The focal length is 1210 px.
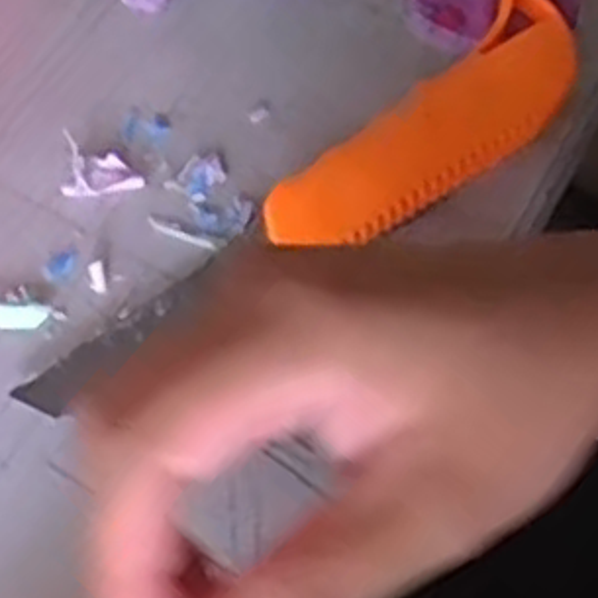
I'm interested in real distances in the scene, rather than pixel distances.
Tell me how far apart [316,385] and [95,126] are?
204 mm

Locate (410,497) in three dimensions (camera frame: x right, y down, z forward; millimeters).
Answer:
(20, 35, 223)

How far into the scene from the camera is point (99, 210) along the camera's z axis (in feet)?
1.25

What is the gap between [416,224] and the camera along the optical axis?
1.255 feet

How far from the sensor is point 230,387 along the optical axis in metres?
0.21

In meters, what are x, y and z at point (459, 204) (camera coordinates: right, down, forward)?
(0.051, -0.030, 0.385)

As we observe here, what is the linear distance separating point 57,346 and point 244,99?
104 millimetres

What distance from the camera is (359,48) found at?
41.2 centimetres

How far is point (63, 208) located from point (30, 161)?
22 mm

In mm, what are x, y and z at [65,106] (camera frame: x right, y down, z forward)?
(-78, -64, 398)

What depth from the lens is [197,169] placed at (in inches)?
15.30

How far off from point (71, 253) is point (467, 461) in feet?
0.61

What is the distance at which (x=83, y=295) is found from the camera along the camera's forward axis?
0.37m

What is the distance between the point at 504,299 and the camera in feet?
0.77

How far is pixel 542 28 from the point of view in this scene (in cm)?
38.9

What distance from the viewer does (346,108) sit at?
0.40 m

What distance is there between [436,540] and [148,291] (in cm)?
16.9
